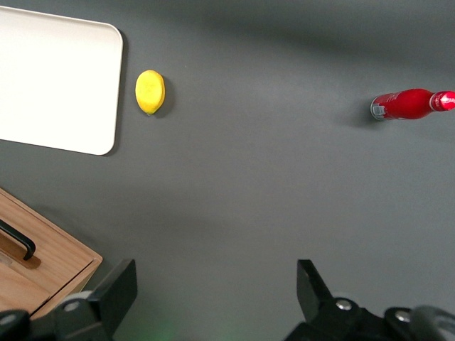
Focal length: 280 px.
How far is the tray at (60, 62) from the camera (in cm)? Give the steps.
True size ≈ 27.3 cm
Edges: (50, 147), (62, 16)
Size in the image = sqrt((62 - 50)^2 + (147 - 16)^2) = 132 px
Distance from the camera = focal length * true size / size in the image = 280 * 27.3 / 132 = 57.9 cm
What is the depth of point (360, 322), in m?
0.090
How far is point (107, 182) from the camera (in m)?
0.616
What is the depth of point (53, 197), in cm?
62.4
